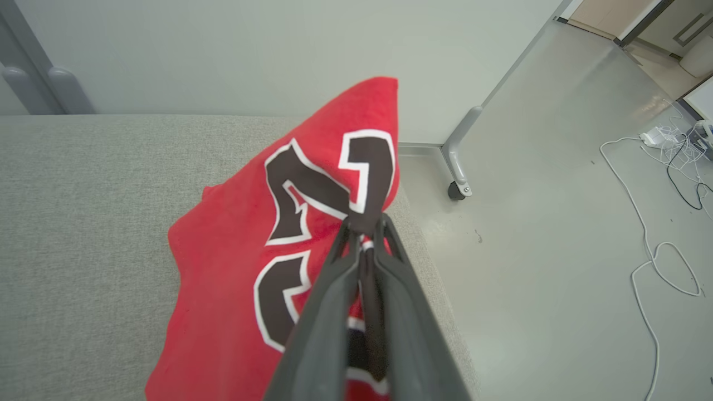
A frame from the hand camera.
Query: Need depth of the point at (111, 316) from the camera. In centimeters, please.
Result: 19.7 cm
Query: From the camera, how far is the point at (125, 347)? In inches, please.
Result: 7.5 in
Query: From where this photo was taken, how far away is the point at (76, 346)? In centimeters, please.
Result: 18.1 cm
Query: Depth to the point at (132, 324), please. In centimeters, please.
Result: 19.9 cm
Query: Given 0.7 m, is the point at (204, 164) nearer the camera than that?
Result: Yep
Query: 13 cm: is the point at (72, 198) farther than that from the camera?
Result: Yep
